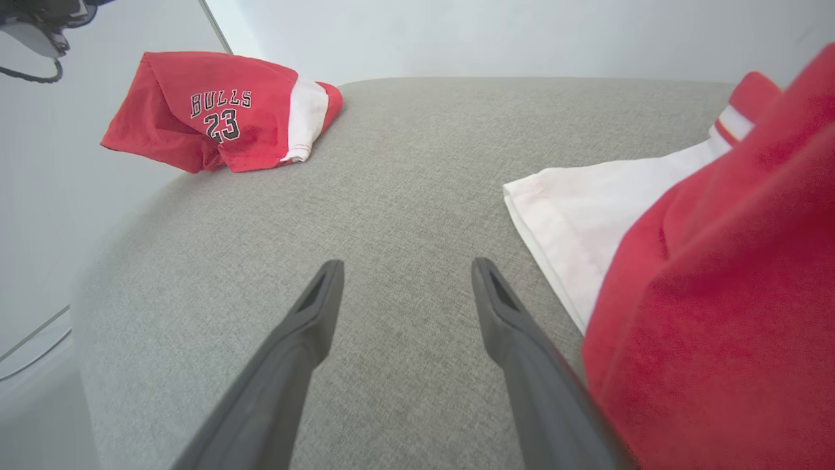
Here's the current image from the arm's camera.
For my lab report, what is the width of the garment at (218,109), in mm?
126 millimetres
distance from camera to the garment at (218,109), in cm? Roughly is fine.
Its depth is about 31 centimetres.
